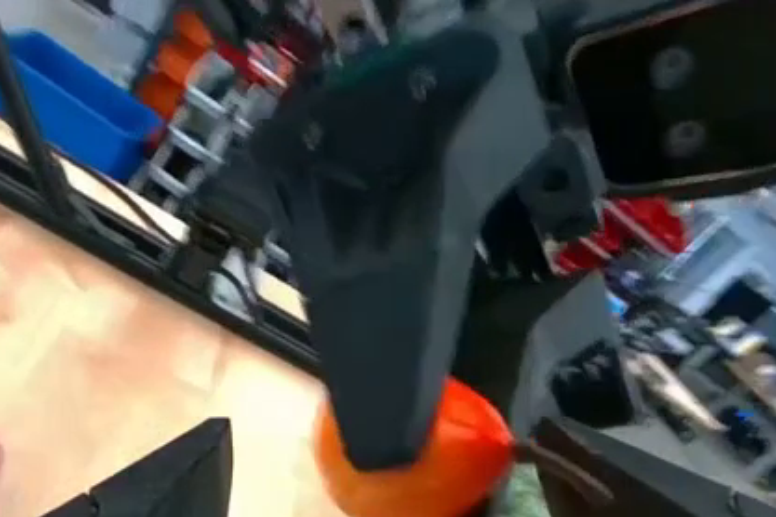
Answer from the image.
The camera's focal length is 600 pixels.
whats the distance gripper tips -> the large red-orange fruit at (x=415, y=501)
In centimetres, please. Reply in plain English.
The distance separating the large red-orange fruit at (x=415, y=501) from the fingertips is 1.4 cm.
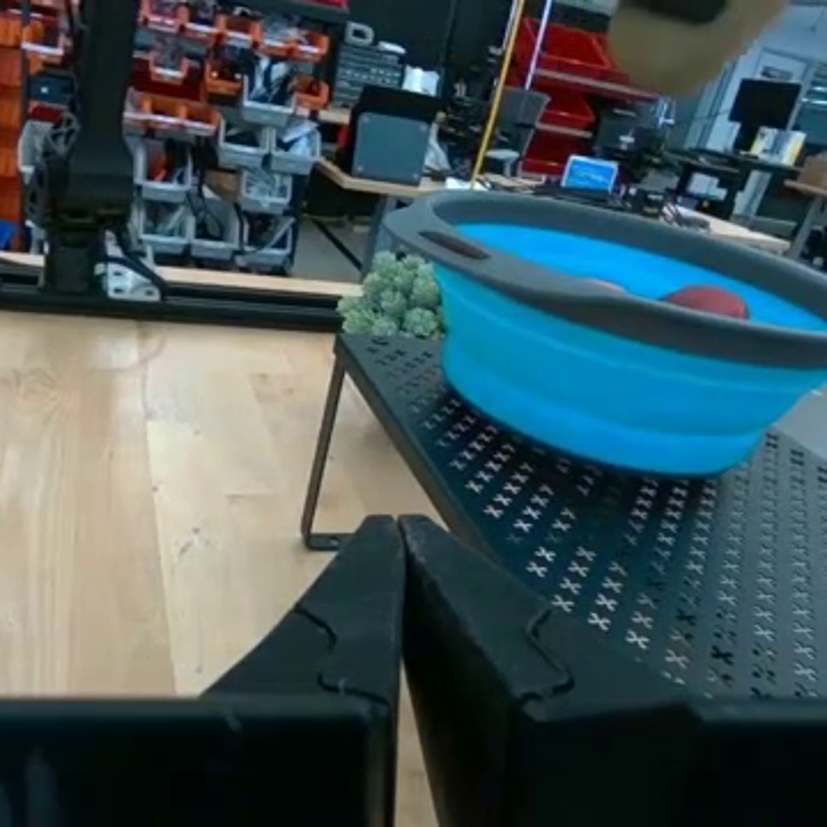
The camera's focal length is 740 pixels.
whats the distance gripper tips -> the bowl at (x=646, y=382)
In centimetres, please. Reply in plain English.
The distance separating the bowl at (x=646, y=382) from the fingertips is 18.4 cm.
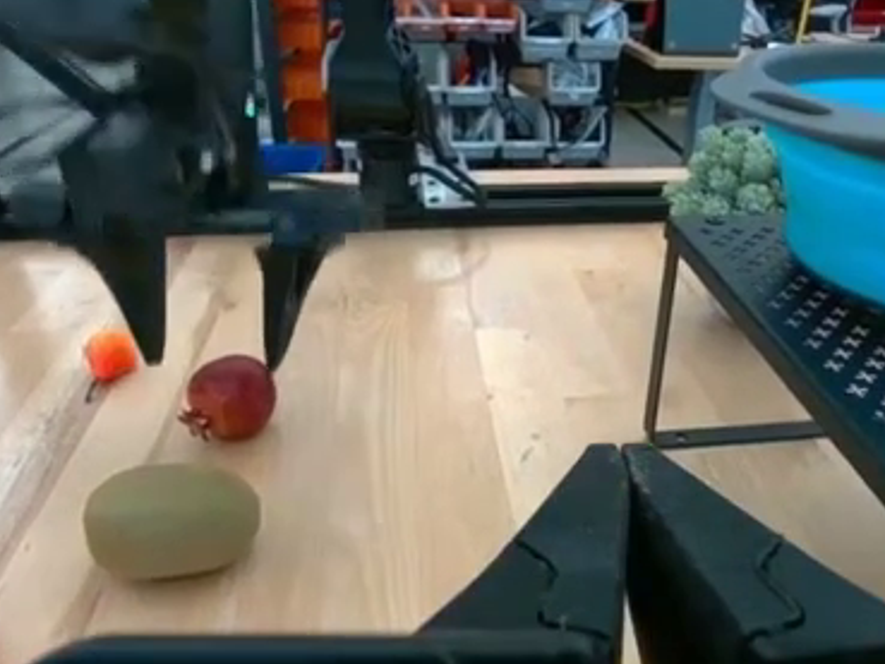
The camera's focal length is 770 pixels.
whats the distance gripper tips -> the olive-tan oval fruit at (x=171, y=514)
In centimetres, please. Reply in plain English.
The distance separating the olive-tan oval fruit at (x=171, y=514) from the fingertips is 28.3 cm.
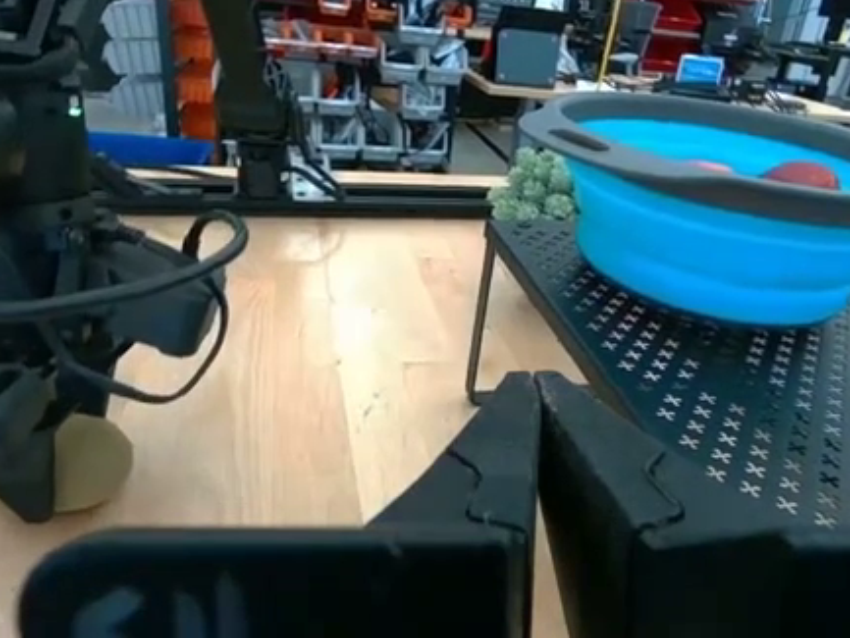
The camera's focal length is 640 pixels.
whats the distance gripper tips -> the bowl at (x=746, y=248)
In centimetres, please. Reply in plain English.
The distance separating the bowl at (x=746, y=248) from the fingertips is 18.4 cm.
